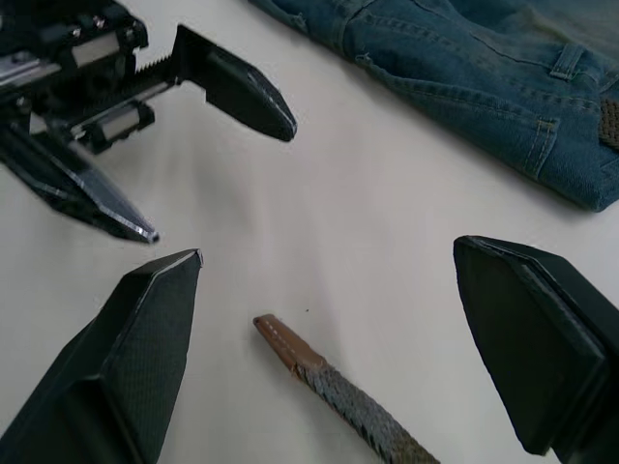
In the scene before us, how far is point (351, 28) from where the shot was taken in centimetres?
30.2

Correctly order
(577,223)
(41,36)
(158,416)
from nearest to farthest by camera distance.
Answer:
(158,416)
(41,36)
(577,223)

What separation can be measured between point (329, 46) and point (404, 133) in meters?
0.113

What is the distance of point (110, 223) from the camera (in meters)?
0.133

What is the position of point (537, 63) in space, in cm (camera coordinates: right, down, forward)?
(18.4, -12.9, 29.5)

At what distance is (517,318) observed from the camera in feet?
0.230

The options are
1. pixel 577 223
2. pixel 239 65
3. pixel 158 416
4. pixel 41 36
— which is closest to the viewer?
pixel 158 416

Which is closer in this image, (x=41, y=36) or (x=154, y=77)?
(x=41, y=36)

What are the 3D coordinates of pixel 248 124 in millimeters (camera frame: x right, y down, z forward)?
(-29, -52, 192)

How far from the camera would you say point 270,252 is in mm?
211

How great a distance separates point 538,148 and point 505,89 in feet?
0.182

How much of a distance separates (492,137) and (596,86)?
0.323 feet

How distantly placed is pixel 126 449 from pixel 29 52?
0.141 metres

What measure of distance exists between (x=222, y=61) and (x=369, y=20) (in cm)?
17.5

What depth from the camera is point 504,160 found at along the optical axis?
256 mm

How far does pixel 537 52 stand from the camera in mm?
307

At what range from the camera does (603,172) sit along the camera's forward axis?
0.248 m

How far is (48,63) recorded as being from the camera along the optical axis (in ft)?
0.450

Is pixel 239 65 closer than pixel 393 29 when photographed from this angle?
Yes

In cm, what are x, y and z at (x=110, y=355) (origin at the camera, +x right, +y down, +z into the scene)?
(-3.1, 2.0, 5.9)

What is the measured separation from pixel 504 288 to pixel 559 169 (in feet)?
0.691

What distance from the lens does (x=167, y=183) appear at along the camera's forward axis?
0.235m

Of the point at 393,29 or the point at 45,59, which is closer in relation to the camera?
the point at 45,59
